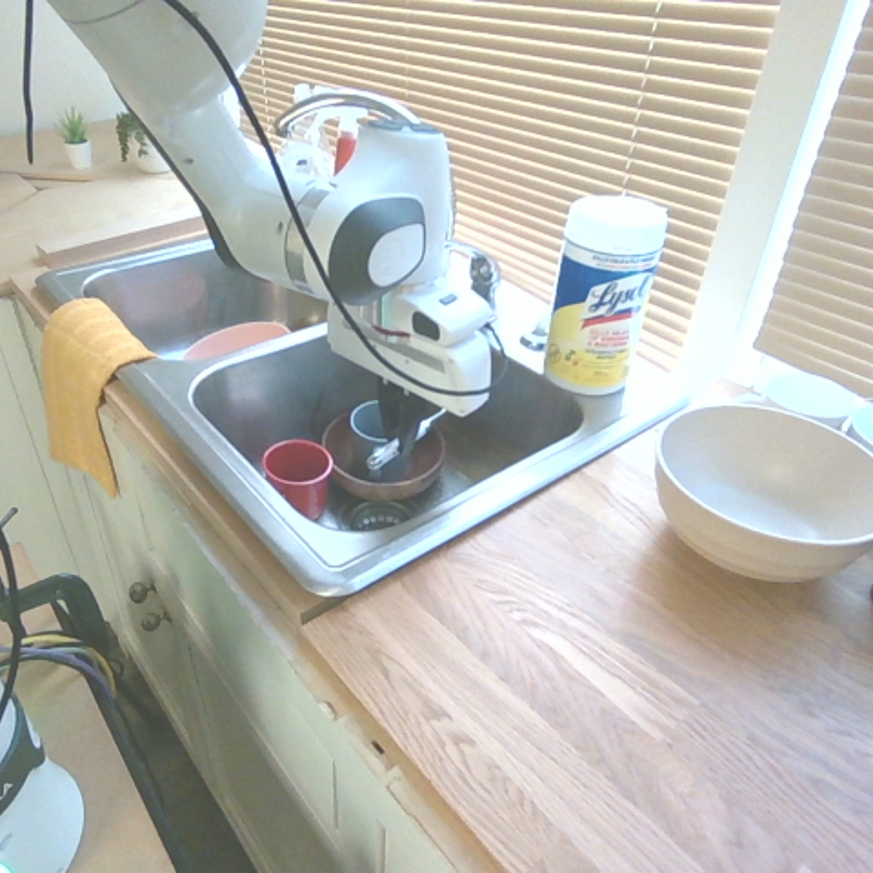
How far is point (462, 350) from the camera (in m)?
0.656
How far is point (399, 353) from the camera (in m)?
0.713
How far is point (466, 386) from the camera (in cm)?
66.5
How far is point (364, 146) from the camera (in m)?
0.578
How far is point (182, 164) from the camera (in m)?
0.540
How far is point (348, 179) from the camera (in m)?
0.564
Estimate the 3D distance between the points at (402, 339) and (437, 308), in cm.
5.5
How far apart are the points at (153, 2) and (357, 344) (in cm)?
43.2
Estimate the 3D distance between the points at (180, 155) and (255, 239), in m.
0.087
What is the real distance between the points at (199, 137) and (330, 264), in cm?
13.2
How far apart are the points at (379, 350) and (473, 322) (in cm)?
11.9
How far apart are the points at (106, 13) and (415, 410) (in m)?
0.484
